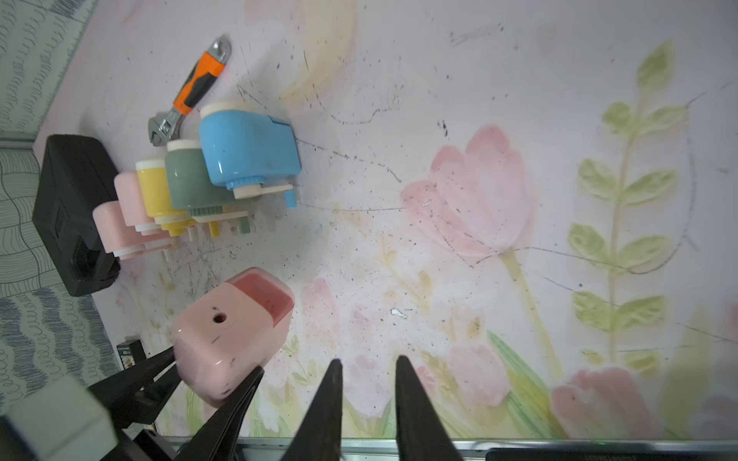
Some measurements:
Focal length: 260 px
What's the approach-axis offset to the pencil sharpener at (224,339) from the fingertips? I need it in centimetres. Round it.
In the gripper's forward direction, the gap from the tips to the pencil sharpener at (224,339) measures 7 centimetres.
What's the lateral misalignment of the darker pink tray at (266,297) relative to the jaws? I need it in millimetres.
Relative to the jaws, the side-to-side position of the darker pink tray at (266,297) is 84 millimetres to the left.
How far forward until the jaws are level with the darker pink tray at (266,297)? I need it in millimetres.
In the gripper's forward direction, the gap from the tips to the darker pink tray at (266,297) measures 106 millimetres.
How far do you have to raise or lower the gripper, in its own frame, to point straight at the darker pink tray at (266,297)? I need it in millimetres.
In gripper coordinates, the vertical correction needed to align with the darker pink tray at (266,297) is 59 millimetres down.
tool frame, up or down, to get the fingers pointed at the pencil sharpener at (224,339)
In the gripper's own frame, the vertical direction toward the pencil sharpener at (224,339) is down.
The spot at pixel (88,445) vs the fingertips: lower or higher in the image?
The spot at pixel (88,445) is lower in the image.
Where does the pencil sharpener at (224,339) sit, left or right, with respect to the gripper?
With the gripper as reference, the pencil sharpener at (224,339) sits to the left.
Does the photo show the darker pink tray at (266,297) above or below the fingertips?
The darker pink tray at (266,297) appears above the fingertips in the photo.
